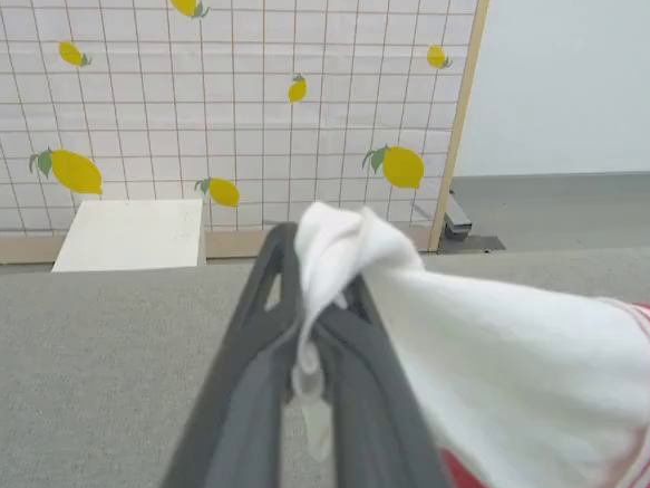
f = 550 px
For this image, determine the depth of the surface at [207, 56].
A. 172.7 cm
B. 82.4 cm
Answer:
B
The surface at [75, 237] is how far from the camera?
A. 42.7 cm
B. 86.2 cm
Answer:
B
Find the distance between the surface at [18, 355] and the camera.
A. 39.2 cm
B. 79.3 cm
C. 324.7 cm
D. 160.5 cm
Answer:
A
